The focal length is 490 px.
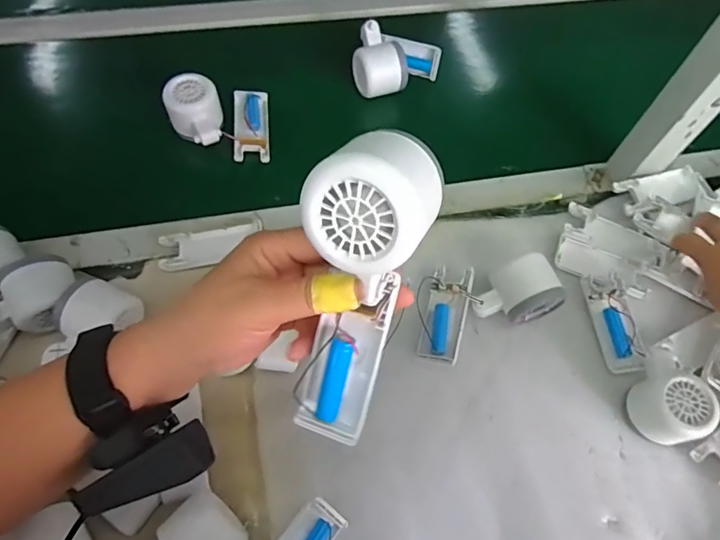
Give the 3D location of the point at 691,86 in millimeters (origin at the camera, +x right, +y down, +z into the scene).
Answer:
(302, -167, 450)

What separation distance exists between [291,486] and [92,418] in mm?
203

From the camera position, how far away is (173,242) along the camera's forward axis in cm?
50.2

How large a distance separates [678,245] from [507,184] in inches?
7.29

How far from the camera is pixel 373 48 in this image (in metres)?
0.579

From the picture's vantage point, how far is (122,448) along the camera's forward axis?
262 mm

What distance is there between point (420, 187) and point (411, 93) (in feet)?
1.432

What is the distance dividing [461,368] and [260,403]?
0.190 meters

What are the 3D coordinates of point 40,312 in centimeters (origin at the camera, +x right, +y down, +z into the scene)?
(-27.6, 3.7, 42.5)

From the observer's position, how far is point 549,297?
0.468 m

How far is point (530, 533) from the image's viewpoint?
1.362 feet

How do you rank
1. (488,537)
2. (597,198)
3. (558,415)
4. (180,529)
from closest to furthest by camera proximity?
1. (180,529)
2. (488,537)
3. (558,415)
4. (597,198)

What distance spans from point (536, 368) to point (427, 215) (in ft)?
1.025

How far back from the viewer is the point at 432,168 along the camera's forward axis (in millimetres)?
235

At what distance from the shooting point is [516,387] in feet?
1.560

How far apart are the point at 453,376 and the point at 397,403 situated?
6.4 cm

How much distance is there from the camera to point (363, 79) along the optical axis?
0.596m

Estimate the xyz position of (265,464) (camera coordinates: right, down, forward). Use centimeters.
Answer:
(-8.1, 16.7, 41.9)

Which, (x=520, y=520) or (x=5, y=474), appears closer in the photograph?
(x=5, y=474)

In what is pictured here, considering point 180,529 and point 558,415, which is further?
point 558,415

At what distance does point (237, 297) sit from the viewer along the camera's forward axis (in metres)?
0.257

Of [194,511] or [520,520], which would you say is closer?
[194,511]

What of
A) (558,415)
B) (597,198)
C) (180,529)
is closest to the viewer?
(180,529)
